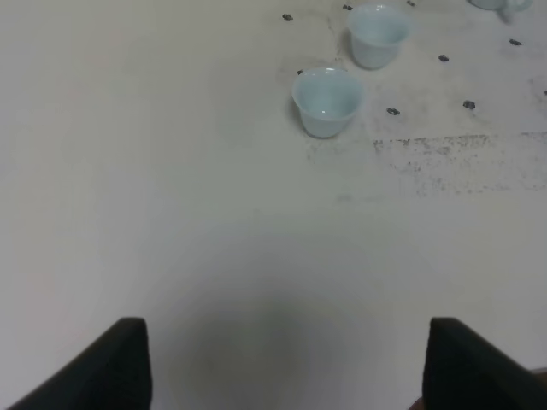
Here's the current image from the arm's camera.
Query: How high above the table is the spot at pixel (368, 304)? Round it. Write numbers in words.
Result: zero centimetres
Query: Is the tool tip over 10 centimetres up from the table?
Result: yes
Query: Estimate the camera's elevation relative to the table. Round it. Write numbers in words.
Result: thirty-two centimetres
